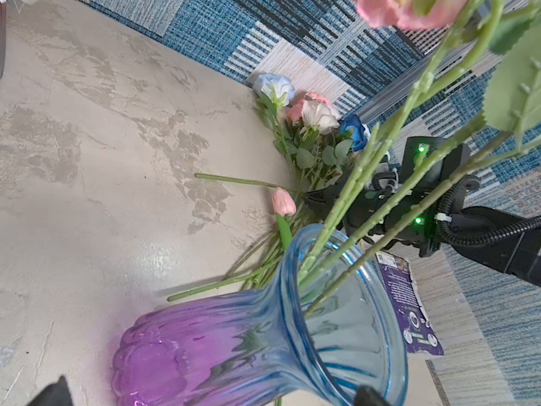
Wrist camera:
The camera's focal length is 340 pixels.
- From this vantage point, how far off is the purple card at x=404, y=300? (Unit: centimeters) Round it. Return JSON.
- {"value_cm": 75}
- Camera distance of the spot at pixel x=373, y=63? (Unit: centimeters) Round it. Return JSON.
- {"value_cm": 85}
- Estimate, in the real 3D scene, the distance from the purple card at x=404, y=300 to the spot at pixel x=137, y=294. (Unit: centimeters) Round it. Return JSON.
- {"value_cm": 58}
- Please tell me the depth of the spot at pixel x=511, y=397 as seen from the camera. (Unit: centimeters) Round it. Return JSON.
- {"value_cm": 70}
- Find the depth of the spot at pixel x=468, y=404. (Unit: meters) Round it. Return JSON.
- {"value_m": 0.74}
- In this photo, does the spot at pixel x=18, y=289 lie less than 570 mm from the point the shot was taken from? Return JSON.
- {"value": true}
